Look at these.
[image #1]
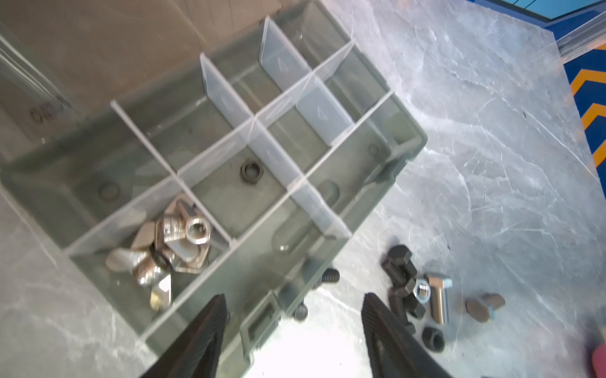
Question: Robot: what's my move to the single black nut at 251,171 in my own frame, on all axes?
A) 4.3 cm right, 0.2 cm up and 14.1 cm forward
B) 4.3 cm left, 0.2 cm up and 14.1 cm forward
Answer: B

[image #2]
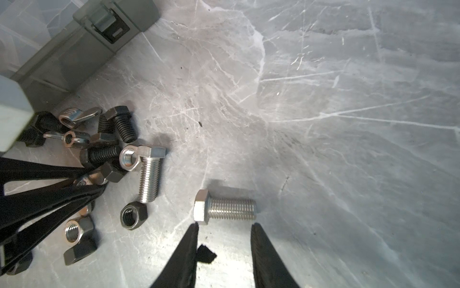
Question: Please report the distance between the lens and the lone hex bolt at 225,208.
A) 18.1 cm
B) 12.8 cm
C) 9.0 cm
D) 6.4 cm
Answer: B

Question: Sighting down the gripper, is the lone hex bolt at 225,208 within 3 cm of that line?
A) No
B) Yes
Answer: B

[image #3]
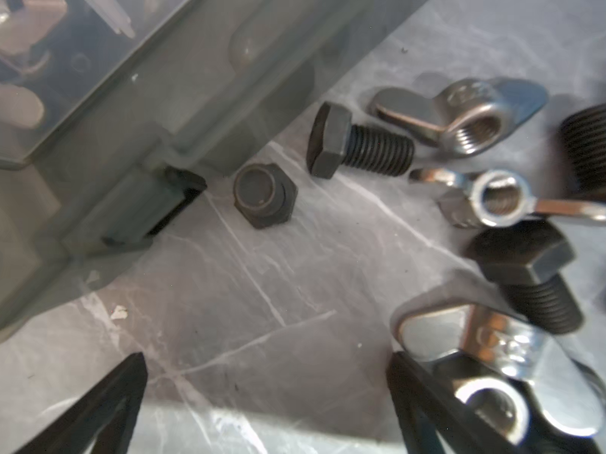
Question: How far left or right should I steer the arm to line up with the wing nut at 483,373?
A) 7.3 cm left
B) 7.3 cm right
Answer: B

